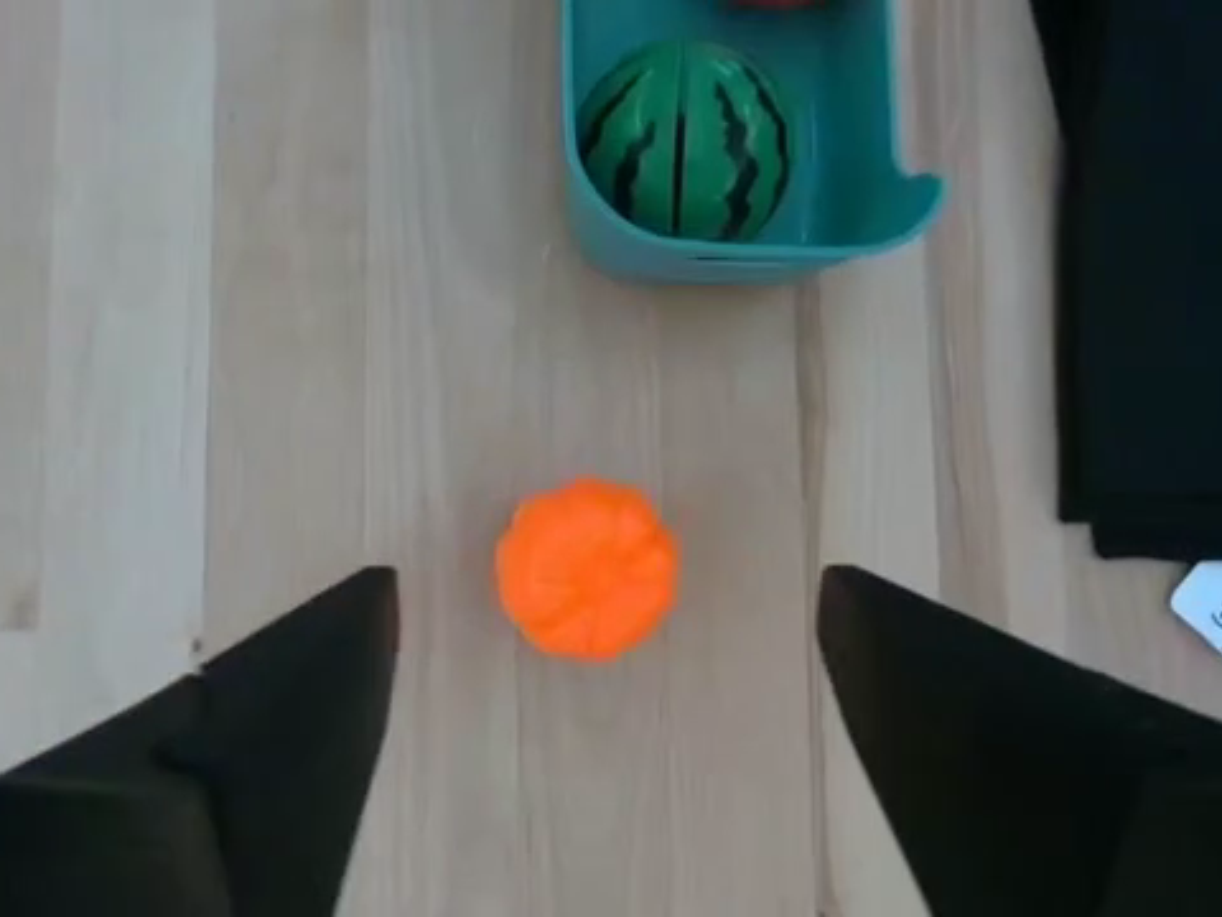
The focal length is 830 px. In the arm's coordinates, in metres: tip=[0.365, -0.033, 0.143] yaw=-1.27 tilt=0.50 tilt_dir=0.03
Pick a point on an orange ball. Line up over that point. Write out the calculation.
Orange ball: pixel (586, 566)
Spot straight below the gripper: (520, 593)
Offset right in the image ≈ 0.018 m
Offset up in the image ≈ 0.006 m
Image right, in the arm's axes = (cos(yaw), sin(yaw)) = (cos(-1.27), sin(-1.27)) = (0.296, -0.955)
Image up, in the arm's axes = (-sin(yaw), cos(yaw)) = (0.955, 0.296)
Move = offset right × image right + offset up × image up = 0.018 × (0.296, -0.955) + 0.006 × (0.955, 0.296) = (0.011, -0.015) m
Goal = tip + move = (0.365, -0.033) + (0.011, -0.015) = (0.376, -0.048) m
Distance to move = √(0.011² + (-0.015)²) = 0.019 m
Lined up already (within 0.02 m)? 0.019 < 0.02, so yes
